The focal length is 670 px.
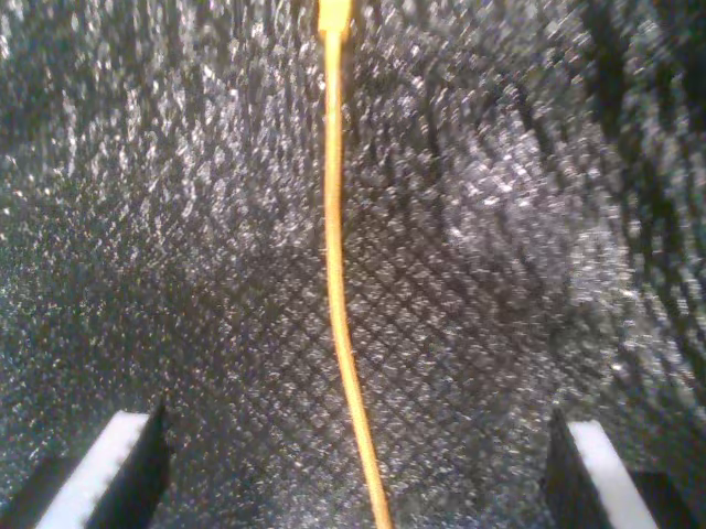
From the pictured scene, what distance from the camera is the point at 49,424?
0.28 meters

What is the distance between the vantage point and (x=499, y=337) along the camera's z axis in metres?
0.28

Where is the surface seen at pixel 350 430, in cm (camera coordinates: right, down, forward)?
(-0.5, 6.9, 27.8)

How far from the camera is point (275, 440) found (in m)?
0.28

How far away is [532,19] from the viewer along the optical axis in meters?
0.27

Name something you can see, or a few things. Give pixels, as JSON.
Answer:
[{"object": "cable", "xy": [333, 254]}]

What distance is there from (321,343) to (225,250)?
5.5cm

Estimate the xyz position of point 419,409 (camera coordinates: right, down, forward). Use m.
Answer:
(0.024, 0.061, 0.277)

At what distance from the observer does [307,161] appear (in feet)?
0.91

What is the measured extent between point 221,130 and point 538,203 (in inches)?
5.27

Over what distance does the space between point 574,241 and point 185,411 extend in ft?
0.57

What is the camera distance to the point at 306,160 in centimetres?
27.7

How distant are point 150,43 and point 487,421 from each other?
208mm

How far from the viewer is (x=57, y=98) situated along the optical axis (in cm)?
28.0

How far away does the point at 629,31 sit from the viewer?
27.3cm
